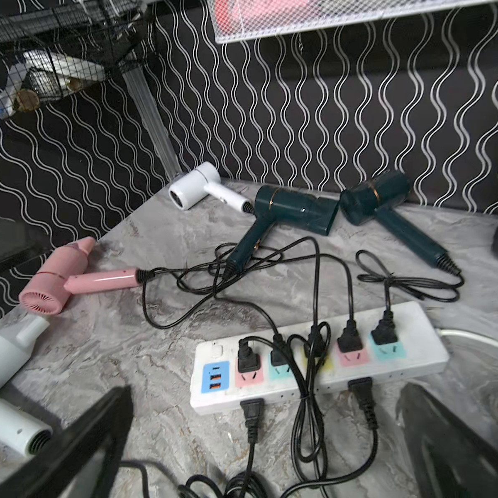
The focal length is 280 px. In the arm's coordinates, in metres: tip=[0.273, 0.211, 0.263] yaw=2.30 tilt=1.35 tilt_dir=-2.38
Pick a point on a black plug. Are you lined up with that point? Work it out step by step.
Black plug: at (384, 336)
Going straight down, the gripper lands: below the image
Gap right in the image ≈ 0.096 m
Gap up in the image ≈ 0.151 m
Image right, in the arm's axes = (cos(yaw), sin(yaw)) = (cos(2.30), sin(2.30)) = (-0.666, 0.746)
Image up, in the arm's axes = (-sin(yaw), cos(yaw)) = (-0.746, -0.666)
Move = gap right × image right + gap up × image up = 0.096 × (-0.666, 0.746) + 0.151 × (-0.746, -0.666) = (-0.177, -0.029) m
New position = tip + move = (0.273, 0.211) + (-0.177, -0.029) = (0.096, 0.182) m
Length of the move = √((-0.177)² + (-0.029)²) = 0.179 m
Lined up (within 0.02 m)? 0.179 ≥ 0.02, so no
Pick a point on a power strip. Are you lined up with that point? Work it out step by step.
Power strip: at (415, 357)
Going straight down, the gripper lands: below the image
Gap right in the image ≈ 0.122 m
Gap up in the image ≈ 0.128 m
Image right, in the arm's axes = (cos(yaw), sin(yaw)) = (cos(2.30), sin(2.30)) = (-0.666, 0.746)
Image up, in the arm's axes = (-sin(yaw), cos(yaw)) = (-0.746, -0.666)
Move = gap right × image right + gap up × image up = 0.122 × (-0.666, 0.746) + 0.128 × (-0.746, -0.666) = (-0.177, 0.006) m
New position = tip + move = (0.273, 0.211) + (-0.177, 0.006) = (0.096, 0.217) m
Length of the move = √((-0.177)² + 0.006²) = 0.177 m
Lined up (within 0.02 m)? 0.177 ≥ 0.02, so no
